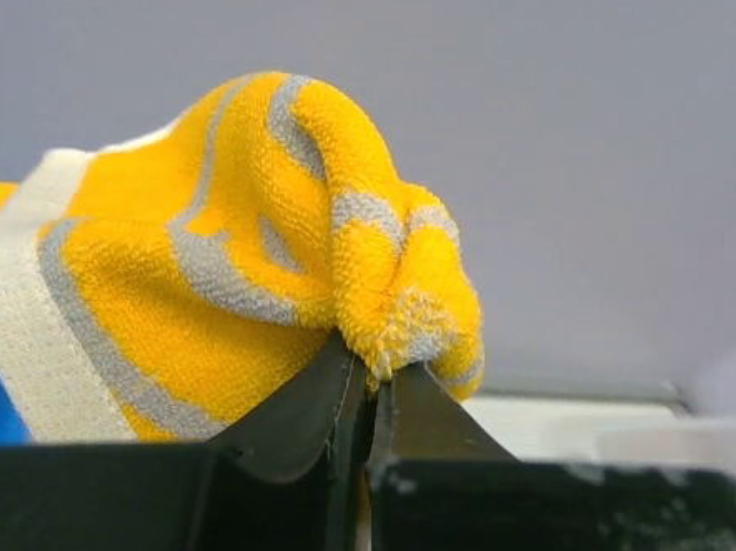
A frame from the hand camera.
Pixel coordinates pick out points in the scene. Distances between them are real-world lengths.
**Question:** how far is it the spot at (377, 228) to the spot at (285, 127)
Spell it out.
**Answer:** Four centimetres

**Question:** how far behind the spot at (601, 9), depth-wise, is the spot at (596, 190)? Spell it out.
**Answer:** Fifteen centimetres

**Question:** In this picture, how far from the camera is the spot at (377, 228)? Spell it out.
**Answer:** Thirteen centimetres

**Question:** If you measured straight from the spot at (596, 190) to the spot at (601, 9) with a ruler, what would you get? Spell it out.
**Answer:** Nineteen centimetres

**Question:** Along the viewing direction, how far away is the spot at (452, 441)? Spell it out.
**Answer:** Eight centimetres

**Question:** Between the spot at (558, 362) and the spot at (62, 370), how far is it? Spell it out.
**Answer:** Seventy-seven centimetres

